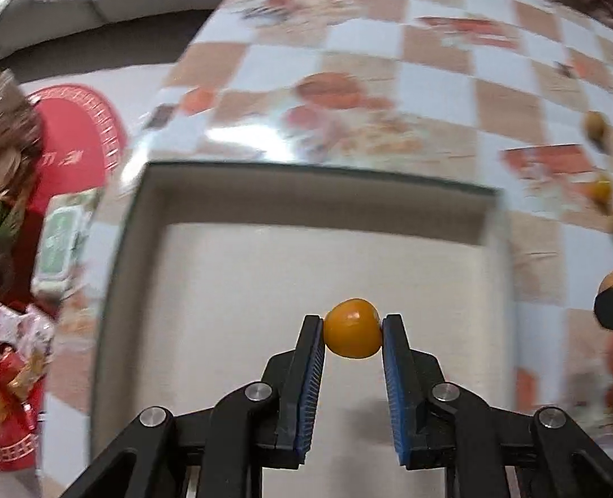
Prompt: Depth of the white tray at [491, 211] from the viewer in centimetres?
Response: Around 18.4cm

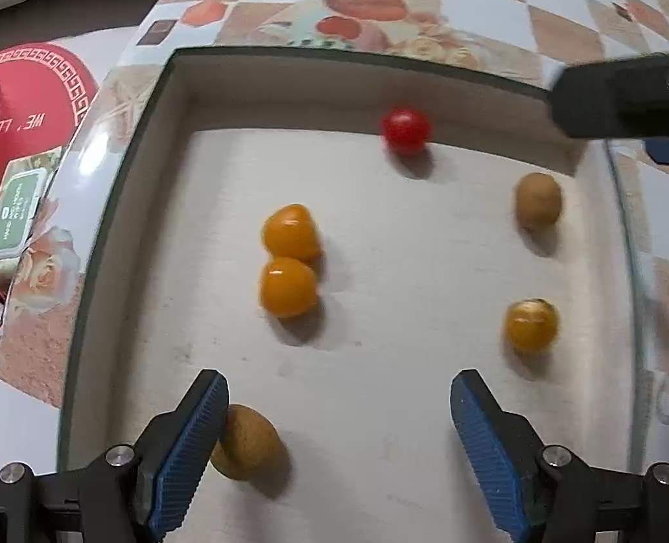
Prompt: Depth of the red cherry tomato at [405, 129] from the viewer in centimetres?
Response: Around 16.4cm

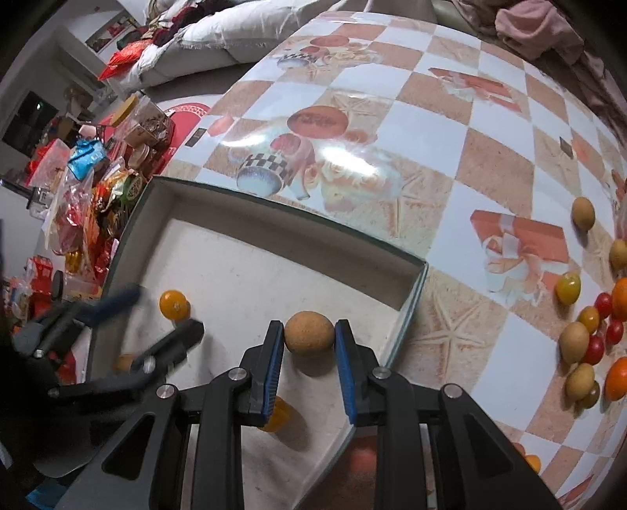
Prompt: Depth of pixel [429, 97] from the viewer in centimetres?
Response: Around 15.2cm

